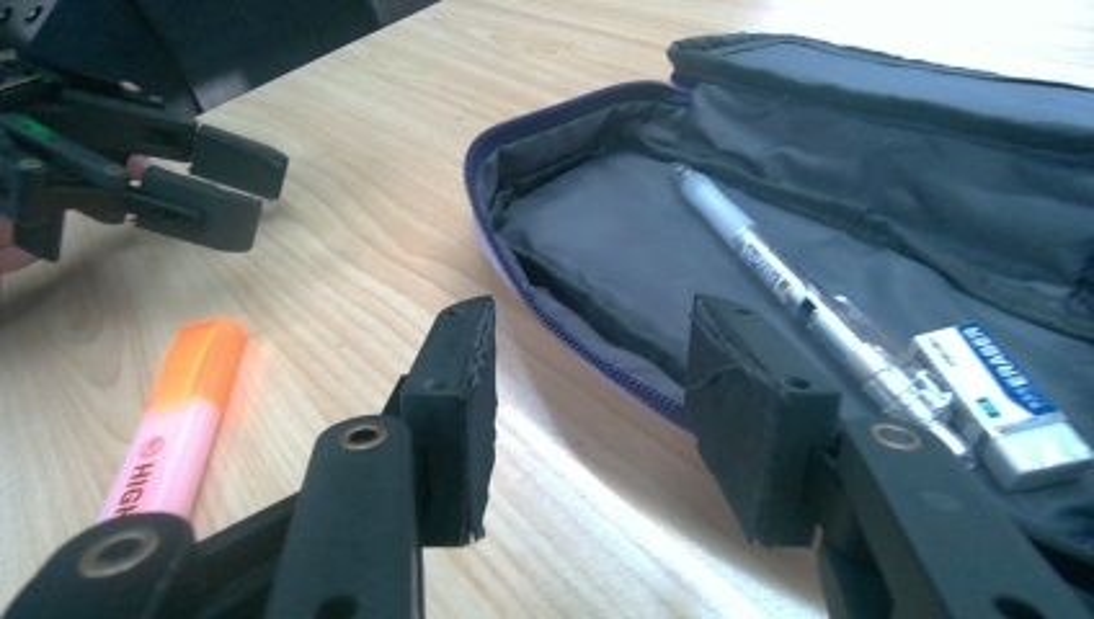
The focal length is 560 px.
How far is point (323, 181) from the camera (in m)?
0.300
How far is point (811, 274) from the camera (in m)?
0.191
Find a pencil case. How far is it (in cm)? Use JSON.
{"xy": [901, 163], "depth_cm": 19.7}
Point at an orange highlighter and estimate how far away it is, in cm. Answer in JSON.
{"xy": [158, 483], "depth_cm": 16.9}
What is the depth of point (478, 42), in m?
0.397
